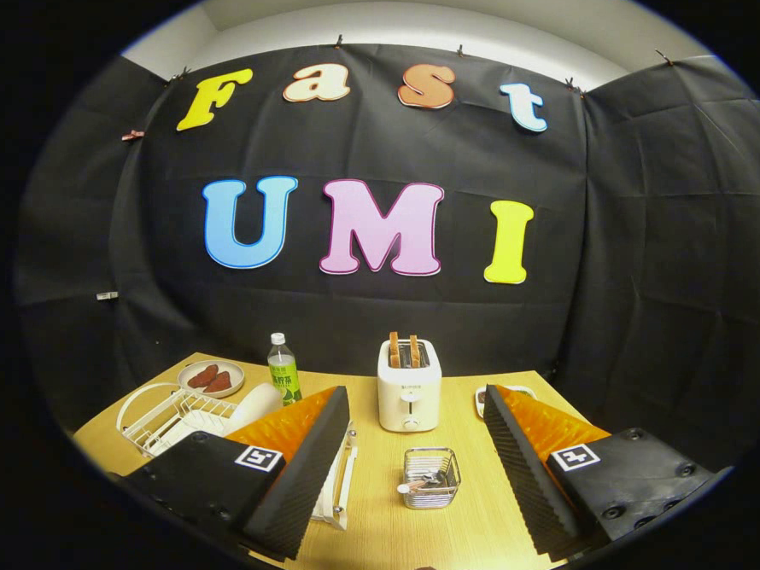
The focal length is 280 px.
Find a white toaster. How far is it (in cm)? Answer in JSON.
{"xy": [409, 385], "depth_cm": 46.1}
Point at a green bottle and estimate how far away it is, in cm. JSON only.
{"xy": [283, 369], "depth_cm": 49.7}
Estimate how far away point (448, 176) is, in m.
0.80
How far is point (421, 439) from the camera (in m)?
0.48
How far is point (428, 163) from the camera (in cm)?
78.1
